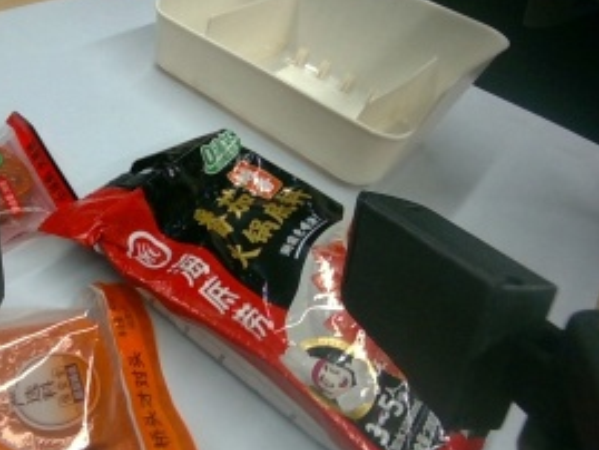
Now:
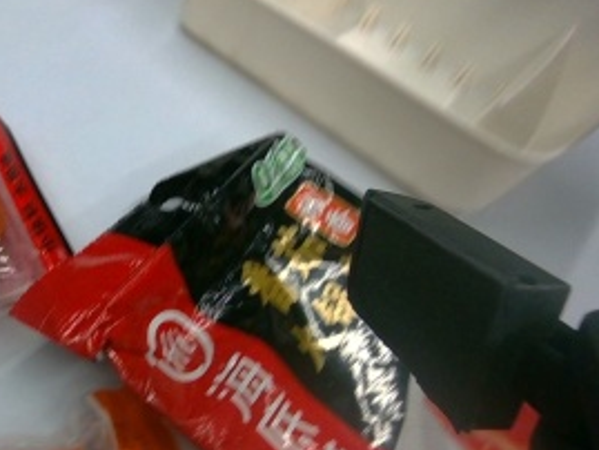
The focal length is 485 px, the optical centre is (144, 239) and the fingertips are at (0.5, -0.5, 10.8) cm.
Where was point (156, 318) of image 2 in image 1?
[133, 234]
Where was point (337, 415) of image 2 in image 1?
[253, 291]
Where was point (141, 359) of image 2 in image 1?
[123, 253]
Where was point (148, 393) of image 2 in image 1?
[127, 270]
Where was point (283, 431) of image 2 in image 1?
[216, 294]
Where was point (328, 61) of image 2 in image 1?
[262, 85]
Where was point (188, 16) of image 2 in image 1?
[160, 57]
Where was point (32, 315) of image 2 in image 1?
[52, 228]
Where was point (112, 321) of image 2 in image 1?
[105, 226]
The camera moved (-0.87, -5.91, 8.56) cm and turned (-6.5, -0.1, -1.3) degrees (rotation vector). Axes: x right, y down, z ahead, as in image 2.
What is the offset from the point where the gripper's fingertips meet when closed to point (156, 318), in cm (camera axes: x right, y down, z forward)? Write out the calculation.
In image 1: (133, 234)
Lens distortion: small
Corrected for the turn = (133, 234) rotated by (6.5, 0.1, 1.3) degrees = (135, 178)
Parallax in y = 178 - 318 = -140 px
Pixels from centre = 178 - 239 = -61 px
Depth = (focal length * move down - pixels from centre * move ahead) / parallax = (485 * (-5.91) - (-61) * 8.56) / (-140) = (-2866.35 - (-522.16)) / (-140) = -2344.19 / (-140) = 16.7 cm
Right of the camera = (x - centre x) * depth / focal length = (156 - 144) * 16.7 / 485 = 0.4 cm
Down from the camera = (y - centre y) * depth / focal length = (318 - 239) * 16.7 / 485 = 2.7 cm
From the fingertips = (right, down, depth) - fingertips = (0.4, 2.7, 16.7) - (0.5, -0.5, 10.8) = (-0.1, 3.2, 5.9) cm
Between the fingers? no
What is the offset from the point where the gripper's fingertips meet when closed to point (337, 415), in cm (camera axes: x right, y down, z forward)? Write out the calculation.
In image 1: (253, 291)
Lens distortion: small
Corrected for the turn = (253, 291) rotated by (6.5, 0.1, 1.3) degrees = (253, 238)
Parallax in y = 238 - 415 = -177 px
Pixels from centre = 238 - 239 = -1 px
Depth = (focal length * move down - pixels from centre * move ahead) / parallax = (485 * (-5.91) - (-1) * 8.56) / (-177) = (-2866.35 - (-8.56)) / (-177) = -2857.79 / (-177) = 16.1 cm
Right of the camera = (x - centre x) * depth / focal length = (337 - 144) * 16.1 / 485 = 6.4 cm
Down from the camera = (y - centre y) * depth / focal length = (415 - 239) * 16.1 / 485 = 5.8 cm
From the fingertips = (right, down, depth) - fingertips = (6.4, 5.8, 16.1) - (0.5, -0.5, 10.8) = (5.9, 6.3, 5.3) cm
Between the fingers? no
